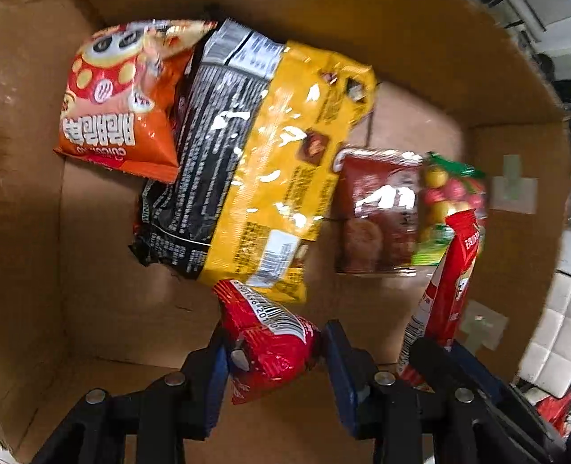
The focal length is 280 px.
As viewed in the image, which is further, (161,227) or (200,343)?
(200,343)

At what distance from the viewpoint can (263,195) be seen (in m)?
0.131

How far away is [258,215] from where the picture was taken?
13.2 centimetres

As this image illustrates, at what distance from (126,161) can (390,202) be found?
0.156 m

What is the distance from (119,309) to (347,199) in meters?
0.164

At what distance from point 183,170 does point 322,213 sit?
7.3 centimetres

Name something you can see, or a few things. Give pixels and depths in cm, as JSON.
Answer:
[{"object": "small red snack packet", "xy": [270, 340], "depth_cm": 9.7}, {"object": "orange chip bag", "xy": [119, 98], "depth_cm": 9.3}, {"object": "dark red snack packet", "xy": [378, 215], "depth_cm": 16.8}]

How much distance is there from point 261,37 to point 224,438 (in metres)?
0.222

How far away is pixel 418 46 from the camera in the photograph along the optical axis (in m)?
0.120

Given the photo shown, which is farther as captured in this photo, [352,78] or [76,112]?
[352,78]

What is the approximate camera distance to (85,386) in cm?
11.8

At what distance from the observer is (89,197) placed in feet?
0.443

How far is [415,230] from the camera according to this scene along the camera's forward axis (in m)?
0.176

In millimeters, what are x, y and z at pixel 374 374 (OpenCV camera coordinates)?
(28, 44, 74)

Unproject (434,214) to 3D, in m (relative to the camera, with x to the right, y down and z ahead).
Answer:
(0.108, -0.014, 0.177)

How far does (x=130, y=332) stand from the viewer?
0.154 metres

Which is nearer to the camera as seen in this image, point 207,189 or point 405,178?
point 207,189

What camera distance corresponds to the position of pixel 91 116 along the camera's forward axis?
9.5 centimetres
